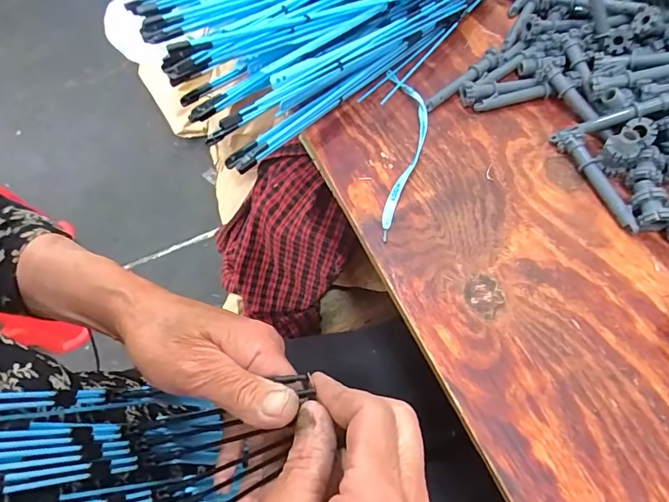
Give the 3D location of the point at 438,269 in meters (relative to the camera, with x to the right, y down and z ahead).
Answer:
(0.080, 0.014, 0.328)

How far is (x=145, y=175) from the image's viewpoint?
1566 millimetres

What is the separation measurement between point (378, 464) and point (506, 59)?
0.406 meters

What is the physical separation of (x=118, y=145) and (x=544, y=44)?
1585mm

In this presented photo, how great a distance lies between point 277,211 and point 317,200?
2.78 inches

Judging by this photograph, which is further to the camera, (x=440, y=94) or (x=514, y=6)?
(x=514, y=6)

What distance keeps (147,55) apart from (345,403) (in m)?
1.496

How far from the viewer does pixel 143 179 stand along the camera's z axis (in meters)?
1.566

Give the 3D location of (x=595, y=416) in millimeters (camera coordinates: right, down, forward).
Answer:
(166, 105, 271)

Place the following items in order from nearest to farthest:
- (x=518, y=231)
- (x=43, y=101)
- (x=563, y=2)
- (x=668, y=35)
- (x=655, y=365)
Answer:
(x=655, y=365) → (x=518, y=231) → (x=668, y=35) → (x=563, y=2) → (x=43, y=101)

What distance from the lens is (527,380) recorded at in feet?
0.931

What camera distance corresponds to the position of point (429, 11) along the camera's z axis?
1.422 ft

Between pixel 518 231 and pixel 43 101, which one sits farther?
pixel 43 101

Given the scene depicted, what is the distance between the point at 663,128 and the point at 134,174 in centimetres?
160.5

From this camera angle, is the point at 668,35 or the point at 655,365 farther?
the point at 668,35

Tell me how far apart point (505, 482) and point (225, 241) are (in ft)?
2.675

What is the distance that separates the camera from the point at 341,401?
8.35 inches

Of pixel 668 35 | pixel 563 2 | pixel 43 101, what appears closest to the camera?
pixel 668 35

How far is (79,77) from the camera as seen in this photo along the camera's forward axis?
70.08 inches

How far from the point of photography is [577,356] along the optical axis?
0.289m

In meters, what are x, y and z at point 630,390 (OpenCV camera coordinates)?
(0.192, 0.090, 0.277)

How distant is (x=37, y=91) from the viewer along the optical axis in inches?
70.53

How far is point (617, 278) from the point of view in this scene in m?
0.315
